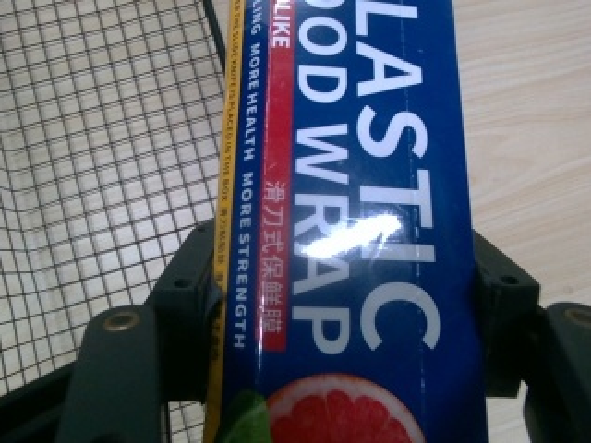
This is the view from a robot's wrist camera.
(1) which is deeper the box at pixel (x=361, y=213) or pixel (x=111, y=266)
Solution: pixel (x=111, y=266)
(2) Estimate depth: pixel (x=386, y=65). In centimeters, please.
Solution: 8.7
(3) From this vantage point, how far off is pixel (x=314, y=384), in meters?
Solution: 0.068
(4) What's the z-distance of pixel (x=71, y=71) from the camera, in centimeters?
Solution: 25.4
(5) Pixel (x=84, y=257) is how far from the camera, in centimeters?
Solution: 24.2
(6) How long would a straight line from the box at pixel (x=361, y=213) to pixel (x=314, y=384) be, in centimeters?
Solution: 3.2
